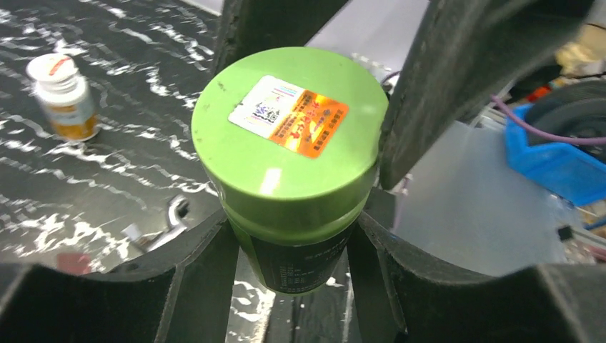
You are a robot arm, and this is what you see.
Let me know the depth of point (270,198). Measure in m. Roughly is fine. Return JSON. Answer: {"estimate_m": 0.07}
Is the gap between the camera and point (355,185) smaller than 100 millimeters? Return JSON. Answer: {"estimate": true}
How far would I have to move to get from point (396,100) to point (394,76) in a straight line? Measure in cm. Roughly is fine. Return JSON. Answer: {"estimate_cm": 72}
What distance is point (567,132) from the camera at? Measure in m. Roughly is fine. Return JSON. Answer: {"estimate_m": 0.64}
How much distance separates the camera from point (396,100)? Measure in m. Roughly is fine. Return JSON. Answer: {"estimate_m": 0.06}
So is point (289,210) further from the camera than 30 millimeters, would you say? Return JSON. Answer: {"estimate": true}
